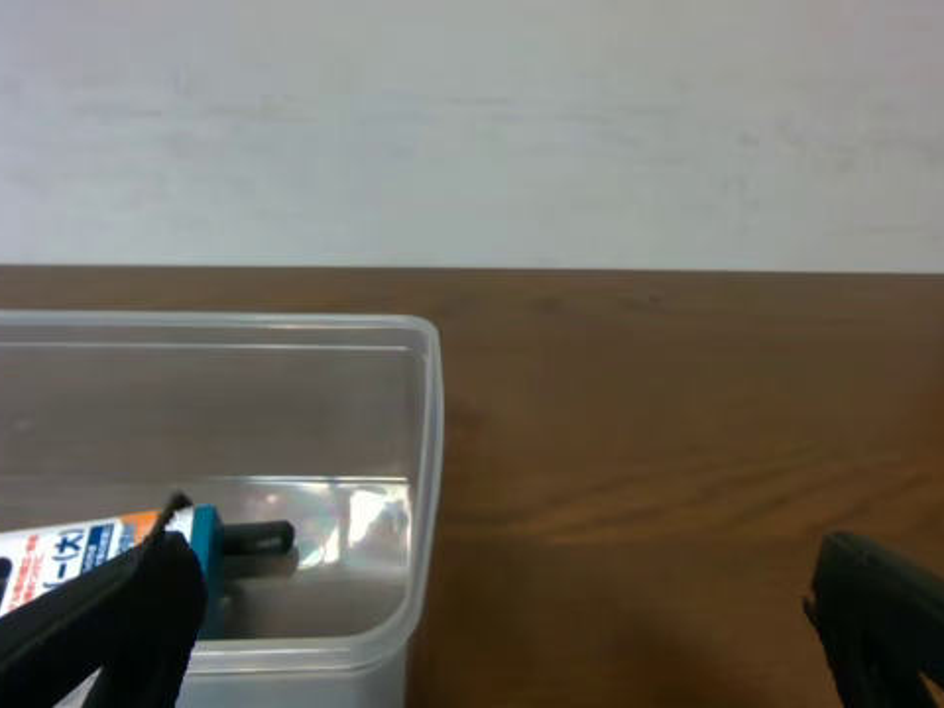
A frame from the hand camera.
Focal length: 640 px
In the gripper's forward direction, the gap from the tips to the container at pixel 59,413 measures 21.2 centimetres.
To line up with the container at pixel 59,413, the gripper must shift left.
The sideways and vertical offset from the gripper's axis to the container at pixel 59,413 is 23.1 centimetres to the left and 9.5 centimetres down.
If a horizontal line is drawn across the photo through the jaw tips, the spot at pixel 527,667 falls below it.
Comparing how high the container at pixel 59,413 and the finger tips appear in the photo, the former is higher.
